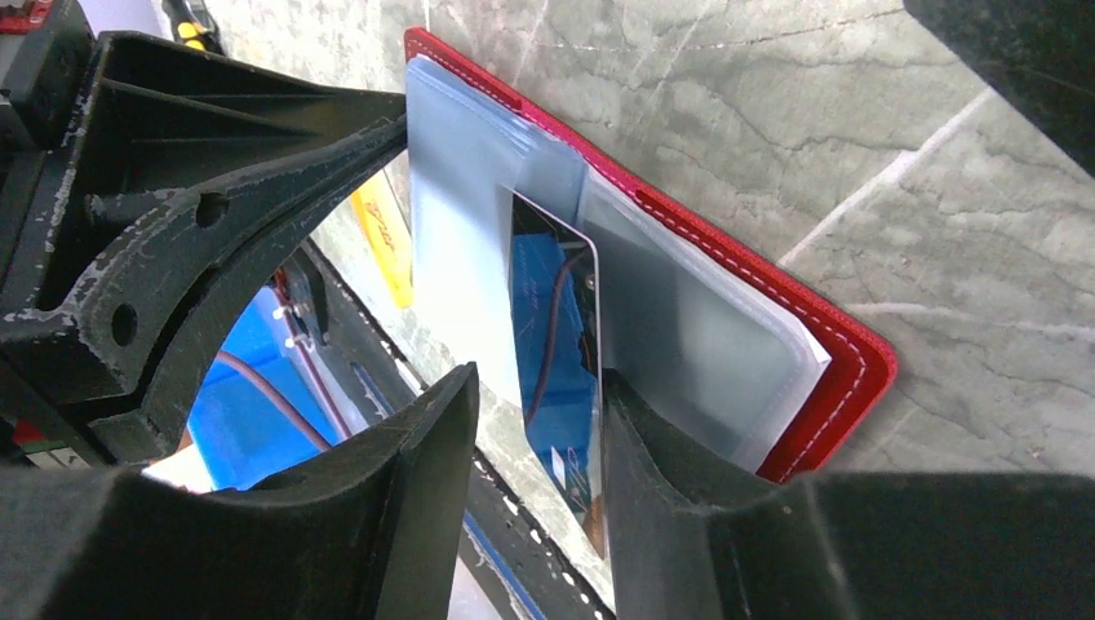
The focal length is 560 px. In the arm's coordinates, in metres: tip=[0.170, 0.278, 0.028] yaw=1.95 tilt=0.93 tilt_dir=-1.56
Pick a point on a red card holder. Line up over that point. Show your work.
Red card holder: pixel (860, 373)
Going straight down, the gripper lands at: (543, 373)
Error right in the image ≈ 0.068 m
Error up in the image ≈ 0.035 m
Image right, in the arm's axes = (cos(yaw), sin(yaw)) = (cos(1.95), sin(1.95)) = (-0.370, 0.929)
Image up, in the arm's axes = (-sin(yaw), cos(yaw)) = (-0.929, -0.370)
Move = error right · image right + error up · image up = 0.068 · (-0.370, 0.929) + 0.035 · (-0.929, -0.370) = (-0.058, 0.050) m
Goal = tip + move = (0.170, 0.278) + (-0.058, 0.050) = (0.112, 0.328) m
Distance to move = √((-0.058)² + 0.050²) = 0.077 m
Lined up before moving (within 0.02 m)? 0.077 ≥ 0.02, so no
